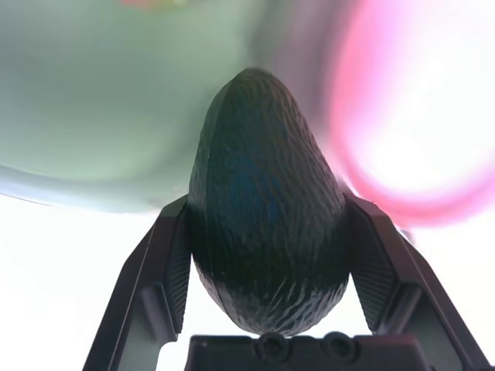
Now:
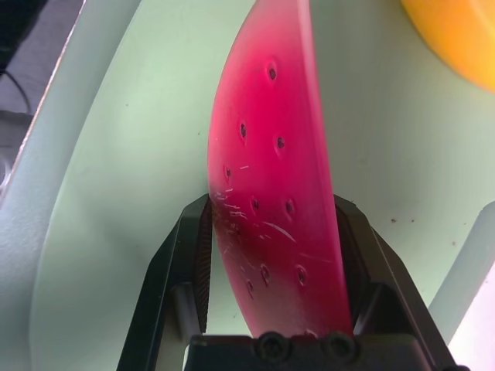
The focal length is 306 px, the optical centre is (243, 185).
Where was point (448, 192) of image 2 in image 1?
out of view
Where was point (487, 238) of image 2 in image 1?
out of view
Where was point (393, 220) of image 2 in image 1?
out of view
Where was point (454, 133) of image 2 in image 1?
out of view
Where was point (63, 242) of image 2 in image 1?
out of view
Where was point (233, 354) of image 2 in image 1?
on the gripper
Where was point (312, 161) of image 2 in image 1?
moved
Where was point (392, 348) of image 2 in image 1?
on the gripper
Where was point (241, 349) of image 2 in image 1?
on the gripper
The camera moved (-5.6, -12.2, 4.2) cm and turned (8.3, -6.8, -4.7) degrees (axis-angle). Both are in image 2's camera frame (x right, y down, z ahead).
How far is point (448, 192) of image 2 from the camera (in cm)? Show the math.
In image 1: out of view, so can't triangulate
Depth by eye ~ 14.0 cm
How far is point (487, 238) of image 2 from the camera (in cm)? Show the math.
In image 1: out of view, so can't triangulate
Depth by eye ~ 14.6 cm
